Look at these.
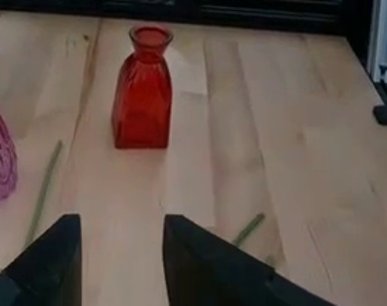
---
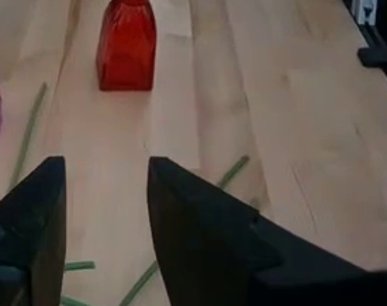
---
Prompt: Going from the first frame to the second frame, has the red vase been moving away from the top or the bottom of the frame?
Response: The bottom

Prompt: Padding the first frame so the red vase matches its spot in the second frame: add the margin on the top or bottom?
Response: Bottom

